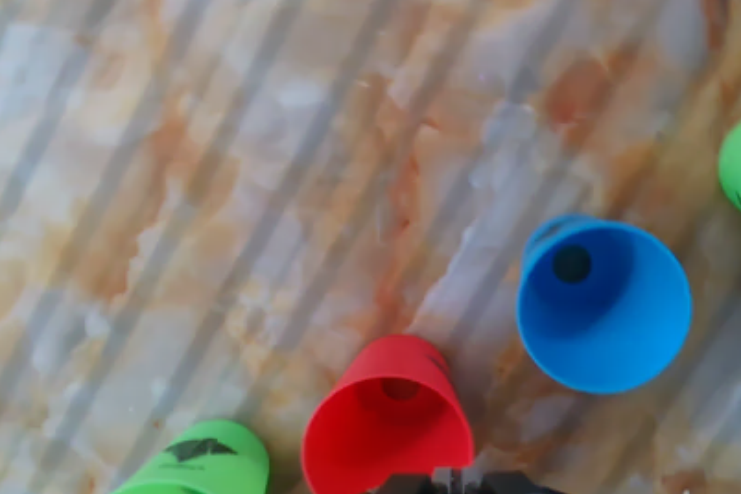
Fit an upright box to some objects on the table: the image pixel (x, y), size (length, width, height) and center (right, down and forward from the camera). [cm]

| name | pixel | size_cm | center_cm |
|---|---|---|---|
| blue cup | [603, 306] | [7.5, 7.2, 8.7] | [10.5, 1.9, 39.2] |

